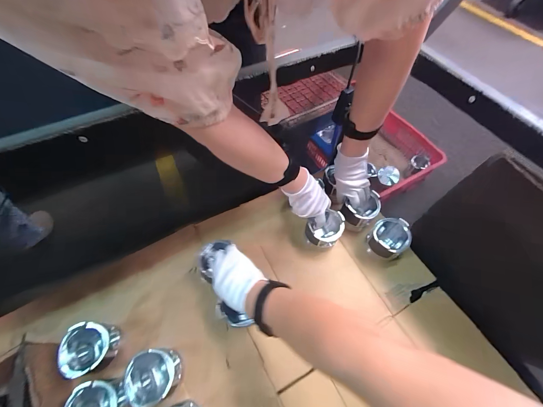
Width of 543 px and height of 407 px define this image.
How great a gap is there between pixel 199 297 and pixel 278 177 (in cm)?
33.7

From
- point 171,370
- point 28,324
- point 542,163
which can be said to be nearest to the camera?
point 542,163

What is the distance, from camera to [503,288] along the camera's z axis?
447 mm

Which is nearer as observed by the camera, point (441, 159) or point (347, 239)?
point (347, 239)

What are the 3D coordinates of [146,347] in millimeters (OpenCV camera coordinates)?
(-249, 288, 479)

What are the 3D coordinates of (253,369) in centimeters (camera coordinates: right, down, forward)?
(-3.8, 33.5, 48.6)

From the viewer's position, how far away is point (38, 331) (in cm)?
47.3

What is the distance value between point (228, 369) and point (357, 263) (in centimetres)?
36.9

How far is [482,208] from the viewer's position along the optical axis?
1.537 feet

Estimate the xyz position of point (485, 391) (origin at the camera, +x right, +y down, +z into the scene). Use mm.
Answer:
(136, 120, 155)

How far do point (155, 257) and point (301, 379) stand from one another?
1.400 ft

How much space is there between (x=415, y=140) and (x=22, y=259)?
1529mm

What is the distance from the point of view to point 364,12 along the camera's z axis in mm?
249

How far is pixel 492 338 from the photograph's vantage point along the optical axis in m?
0.492

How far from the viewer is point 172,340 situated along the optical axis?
0.484 meters

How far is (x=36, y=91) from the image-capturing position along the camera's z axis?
2.998ft

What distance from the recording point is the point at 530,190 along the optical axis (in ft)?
1.299

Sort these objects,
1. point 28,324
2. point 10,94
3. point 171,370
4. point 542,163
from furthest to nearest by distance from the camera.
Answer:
point 10,94
point 28,324
point 171,370
point 542,163

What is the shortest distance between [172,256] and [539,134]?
2.291 ft

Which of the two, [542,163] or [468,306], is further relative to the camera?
[468,306]

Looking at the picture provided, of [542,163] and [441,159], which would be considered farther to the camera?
[441,159]

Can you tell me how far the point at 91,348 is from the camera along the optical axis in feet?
1.510

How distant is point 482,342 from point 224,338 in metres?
0.533
